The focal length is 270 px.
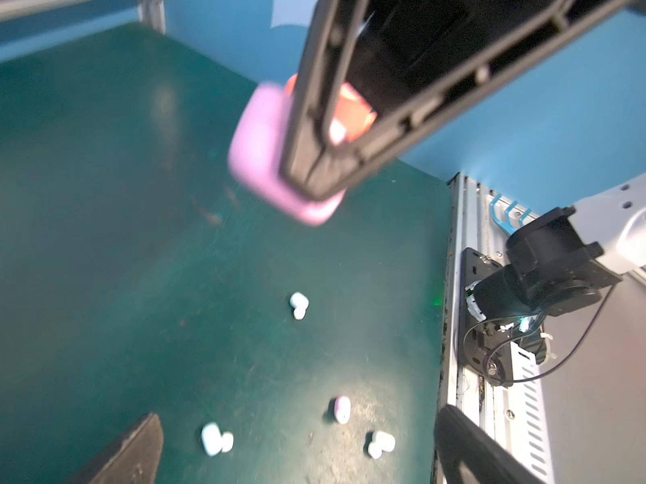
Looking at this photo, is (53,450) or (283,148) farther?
(53,450)

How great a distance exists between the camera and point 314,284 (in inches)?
12.96

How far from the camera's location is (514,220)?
1.818 feet

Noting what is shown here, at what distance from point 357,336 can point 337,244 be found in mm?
121

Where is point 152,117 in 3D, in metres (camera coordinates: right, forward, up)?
(-0.250, 0.384, 0.168)

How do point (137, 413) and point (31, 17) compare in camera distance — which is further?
point (31, 17)

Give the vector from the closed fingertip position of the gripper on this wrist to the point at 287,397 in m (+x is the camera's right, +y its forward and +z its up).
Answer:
(-0.025, 0.157, -0.081)

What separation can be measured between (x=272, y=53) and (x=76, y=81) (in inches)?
12.79

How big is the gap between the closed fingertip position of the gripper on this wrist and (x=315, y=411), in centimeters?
18.6

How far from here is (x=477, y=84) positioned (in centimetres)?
7.8

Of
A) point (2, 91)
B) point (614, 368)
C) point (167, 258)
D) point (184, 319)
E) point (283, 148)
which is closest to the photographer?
point (283, 148)

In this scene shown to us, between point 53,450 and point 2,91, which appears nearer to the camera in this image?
point 53,450

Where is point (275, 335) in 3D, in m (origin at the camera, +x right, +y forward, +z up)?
(-0.051, 0.275, -0.093)

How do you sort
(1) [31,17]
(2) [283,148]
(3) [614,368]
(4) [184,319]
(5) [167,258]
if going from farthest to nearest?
(3) [614,368] → (1) [31,17] → (5) [167,258] → (4) [184,319] → (2) [283,148]

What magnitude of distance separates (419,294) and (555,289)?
137 mm

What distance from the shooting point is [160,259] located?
0.273 m

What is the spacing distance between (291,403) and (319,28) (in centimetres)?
26.1

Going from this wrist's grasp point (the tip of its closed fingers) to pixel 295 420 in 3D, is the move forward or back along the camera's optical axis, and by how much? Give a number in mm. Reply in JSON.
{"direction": "forward", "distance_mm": 148}

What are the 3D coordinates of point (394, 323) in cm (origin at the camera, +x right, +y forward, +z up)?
(8.7, 34.1, -9.6)

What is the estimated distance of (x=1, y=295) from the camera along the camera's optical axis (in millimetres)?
204

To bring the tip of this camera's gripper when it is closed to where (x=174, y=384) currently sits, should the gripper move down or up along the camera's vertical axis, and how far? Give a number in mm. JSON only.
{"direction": "down", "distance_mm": 60}

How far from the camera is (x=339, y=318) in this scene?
0.315m

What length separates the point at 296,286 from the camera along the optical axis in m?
0.318

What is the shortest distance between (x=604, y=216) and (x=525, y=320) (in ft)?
0.545

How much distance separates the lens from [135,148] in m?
0.342

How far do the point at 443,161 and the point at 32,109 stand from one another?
25.79 inches

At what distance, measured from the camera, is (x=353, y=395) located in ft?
0.897
